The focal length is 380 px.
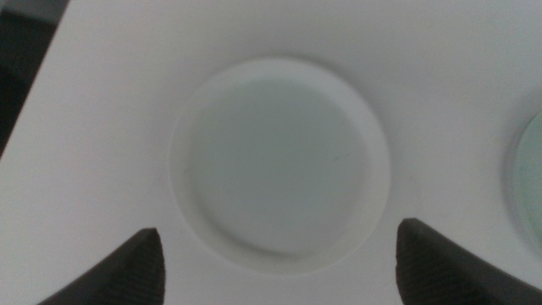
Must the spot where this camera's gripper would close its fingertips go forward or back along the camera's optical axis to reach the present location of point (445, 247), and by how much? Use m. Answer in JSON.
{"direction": "back", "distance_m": 0.024}

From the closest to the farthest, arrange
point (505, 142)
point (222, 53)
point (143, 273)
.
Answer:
1. point (143, 273)
2. point (222, 53)
3. point (505, 142)

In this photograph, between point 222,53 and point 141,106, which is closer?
point 141,106

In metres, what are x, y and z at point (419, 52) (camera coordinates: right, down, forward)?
(0.150, -0.100, 0.388)

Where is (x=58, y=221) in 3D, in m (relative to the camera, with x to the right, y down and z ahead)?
(-0.162, 0.053, 0.294)

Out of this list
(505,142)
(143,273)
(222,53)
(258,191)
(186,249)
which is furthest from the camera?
(505,142)

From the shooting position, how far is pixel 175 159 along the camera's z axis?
1.021 ft

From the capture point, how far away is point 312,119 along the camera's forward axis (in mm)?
349

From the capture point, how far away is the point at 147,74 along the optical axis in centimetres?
33.5

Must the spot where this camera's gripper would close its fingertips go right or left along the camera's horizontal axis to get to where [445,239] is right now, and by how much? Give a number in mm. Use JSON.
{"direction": "right", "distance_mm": 42}

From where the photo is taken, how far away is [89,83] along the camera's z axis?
32.5 centimetres

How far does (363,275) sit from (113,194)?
21.5cm

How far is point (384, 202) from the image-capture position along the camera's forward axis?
1.115 feet

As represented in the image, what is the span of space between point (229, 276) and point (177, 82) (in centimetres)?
17.0

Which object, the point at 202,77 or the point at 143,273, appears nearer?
the point at 143,273

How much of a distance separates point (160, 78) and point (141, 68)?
0.018 metres

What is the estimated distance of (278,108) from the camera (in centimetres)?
34.6

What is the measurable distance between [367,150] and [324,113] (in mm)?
52

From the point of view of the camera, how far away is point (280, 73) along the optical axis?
1.128 feet

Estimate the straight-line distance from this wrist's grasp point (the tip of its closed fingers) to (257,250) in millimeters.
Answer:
200

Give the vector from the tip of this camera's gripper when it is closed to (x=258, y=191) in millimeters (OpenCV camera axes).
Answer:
(-14, 2, 205)

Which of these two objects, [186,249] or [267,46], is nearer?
[186,249]

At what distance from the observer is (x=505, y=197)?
0.362 meters

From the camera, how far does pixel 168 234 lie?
1.000 feet

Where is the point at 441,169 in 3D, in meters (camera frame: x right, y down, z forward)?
(0.160, 0.016, 0.360)

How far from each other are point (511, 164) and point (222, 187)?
0.915 ft

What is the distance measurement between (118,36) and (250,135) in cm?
14.6
